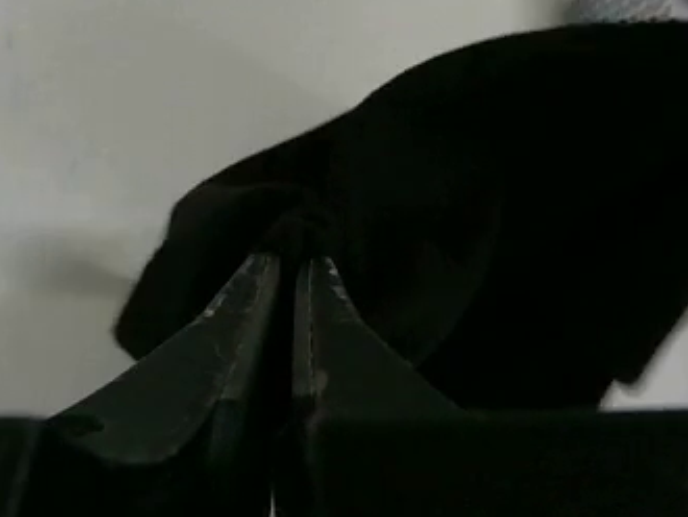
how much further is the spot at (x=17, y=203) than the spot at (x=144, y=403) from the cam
About 24.0cm.

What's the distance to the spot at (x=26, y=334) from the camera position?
About 31.5cm.

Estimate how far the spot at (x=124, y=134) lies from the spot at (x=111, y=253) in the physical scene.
About 5.6cm.

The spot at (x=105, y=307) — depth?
About 34.0cm.

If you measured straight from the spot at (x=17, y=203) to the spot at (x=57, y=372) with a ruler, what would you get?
About 6.9cm.

